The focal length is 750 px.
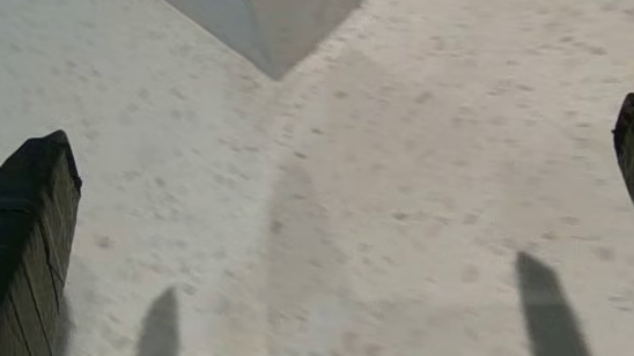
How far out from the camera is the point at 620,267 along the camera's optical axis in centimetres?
20.4

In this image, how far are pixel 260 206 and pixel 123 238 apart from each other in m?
0.045

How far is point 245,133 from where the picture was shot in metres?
0.245

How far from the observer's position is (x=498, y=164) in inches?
8.83

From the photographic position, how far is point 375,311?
0.684ft

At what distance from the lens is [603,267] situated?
0.204 meters

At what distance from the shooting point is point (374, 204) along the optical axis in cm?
22.5

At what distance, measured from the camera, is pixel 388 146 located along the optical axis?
0.234 m

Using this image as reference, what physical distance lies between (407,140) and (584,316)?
7.3 centimetres

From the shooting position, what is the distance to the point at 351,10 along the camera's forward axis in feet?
0.856

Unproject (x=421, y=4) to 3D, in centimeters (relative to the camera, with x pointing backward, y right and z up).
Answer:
(-26.1, 3.6, 6.0)

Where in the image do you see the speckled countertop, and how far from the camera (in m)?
[362, 231], 0.221 m

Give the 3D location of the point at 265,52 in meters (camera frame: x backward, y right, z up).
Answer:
(-0.243, -0.017, 0.041)

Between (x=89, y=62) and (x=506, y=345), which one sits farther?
(x=89, y=62)

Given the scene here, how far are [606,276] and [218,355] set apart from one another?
10.8cm

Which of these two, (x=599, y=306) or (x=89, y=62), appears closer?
(x=599, y=306)

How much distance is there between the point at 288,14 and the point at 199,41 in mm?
48
